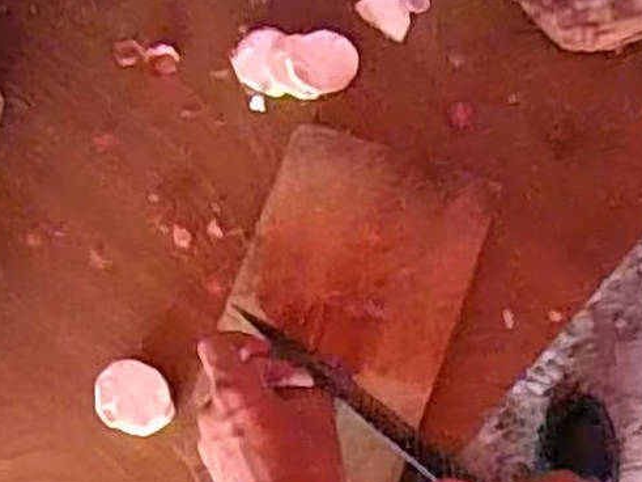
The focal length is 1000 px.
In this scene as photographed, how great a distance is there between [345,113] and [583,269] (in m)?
0.182

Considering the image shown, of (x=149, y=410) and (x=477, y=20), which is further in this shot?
(x=477, y=20)

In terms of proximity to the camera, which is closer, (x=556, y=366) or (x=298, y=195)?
(x=298, y=195)

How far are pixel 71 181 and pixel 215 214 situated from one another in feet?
0.335

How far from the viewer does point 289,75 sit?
66.6 centimetres

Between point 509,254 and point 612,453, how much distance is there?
79.1 centimetres

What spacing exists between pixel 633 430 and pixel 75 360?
0.922m

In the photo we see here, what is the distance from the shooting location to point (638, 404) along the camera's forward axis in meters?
1.338

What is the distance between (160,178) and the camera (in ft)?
2.174

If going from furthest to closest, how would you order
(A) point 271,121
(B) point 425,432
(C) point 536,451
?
(C) point 536,451 → (A) point 271,121 → (B) point 425,432

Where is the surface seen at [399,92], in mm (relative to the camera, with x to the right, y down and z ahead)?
(51, -97, 661)

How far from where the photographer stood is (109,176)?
2.191 feet

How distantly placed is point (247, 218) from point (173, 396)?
12.4 centimetres

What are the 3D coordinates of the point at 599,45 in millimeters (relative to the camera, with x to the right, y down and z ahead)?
(176, -123, 641)

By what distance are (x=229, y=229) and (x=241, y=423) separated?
0.169 meters

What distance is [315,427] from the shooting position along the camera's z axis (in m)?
0.534

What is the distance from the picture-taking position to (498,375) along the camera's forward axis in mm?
619

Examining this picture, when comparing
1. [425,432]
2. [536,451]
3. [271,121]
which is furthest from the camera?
[536,451]

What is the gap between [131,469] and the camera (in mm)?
604

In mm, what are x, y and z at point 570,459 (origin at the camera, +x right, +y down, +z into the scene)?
(337, 294, 1337)

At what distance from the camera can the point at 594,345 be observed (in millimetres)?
1360

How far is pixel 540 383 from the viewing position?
1.356 m

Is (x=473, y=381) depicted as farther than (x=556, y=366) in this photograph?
No
